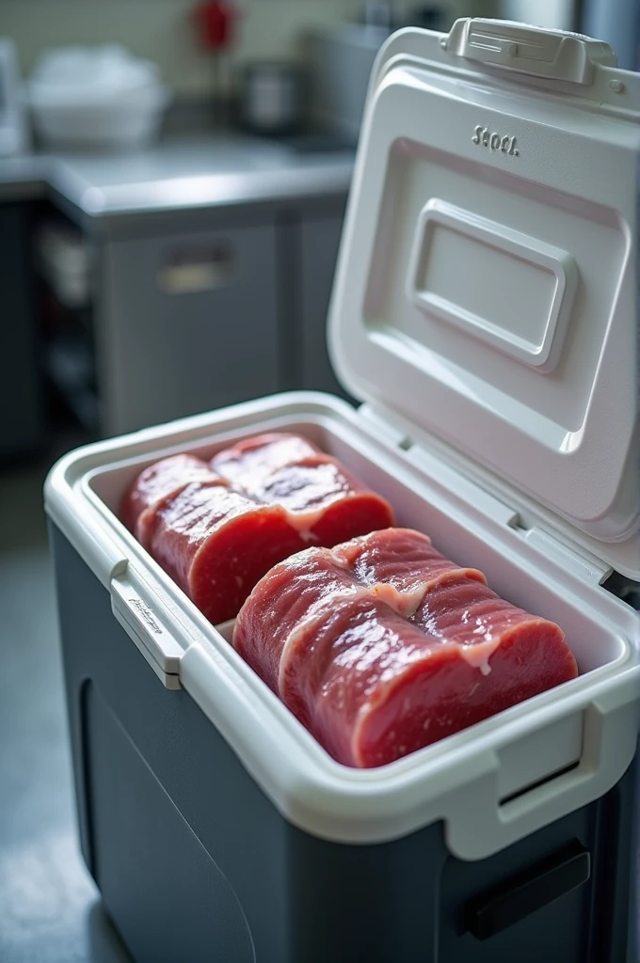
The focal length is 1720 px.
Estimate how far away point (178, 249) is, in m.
3.592
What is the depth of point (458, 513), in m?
2.360
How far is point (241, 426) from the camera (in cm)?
257.5
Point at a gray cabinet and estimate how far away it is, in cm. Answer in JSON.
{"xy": [186, 323], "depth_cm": 365.3}
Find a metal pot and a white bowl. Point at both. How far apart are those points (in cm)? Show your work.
Metal pot: at (271, 97), depth ≈ 422.1 cm
White bowl: at (102, 121), depth ≈ 395.6 cm
Offset in the image plane ≈ 39.8 cm
Depth offset = 422.1 − 395.6 = 26.5 cm
Straight-line distance = √(offset in the image plane² + depth offset²) = √(39.8² + 26.5²) = 47.8 cm
